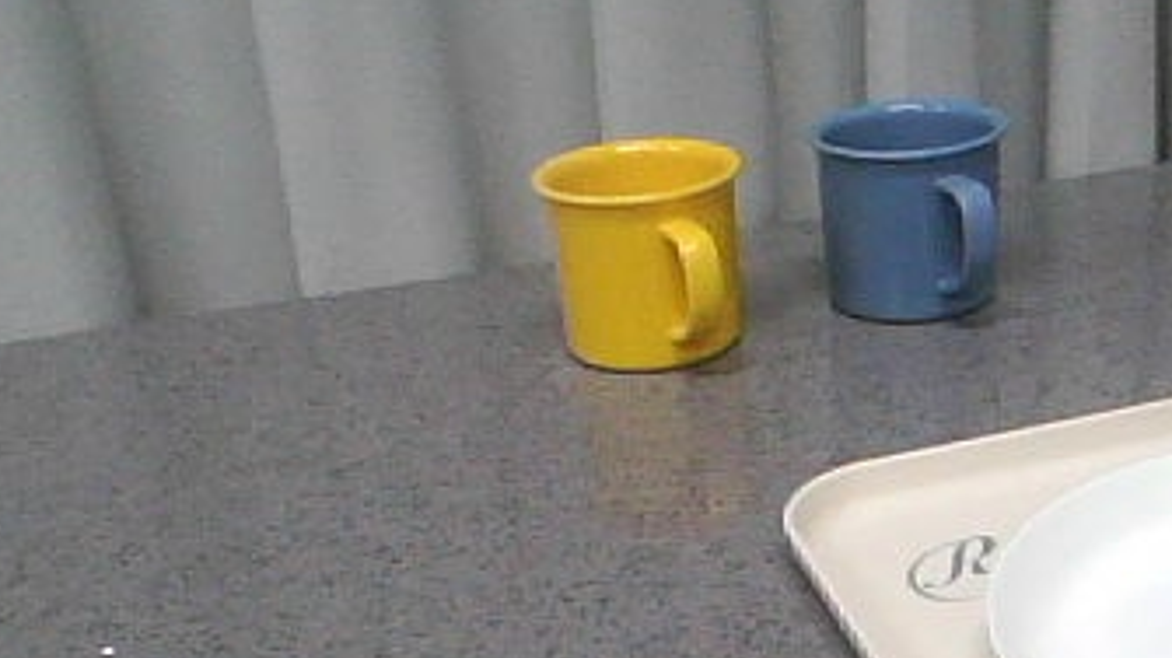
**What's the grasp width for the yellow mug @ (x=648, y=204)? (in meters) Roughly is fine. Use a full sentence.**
The breadth of the yellow mug @ (x=648, y=204) is about 0.07 m.

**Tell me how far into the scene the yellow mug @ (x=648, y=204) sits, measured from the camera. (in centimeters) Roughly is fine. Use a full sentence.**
The range from the camera to the yellow mug @ (x=648, y=204) is 60 cm.

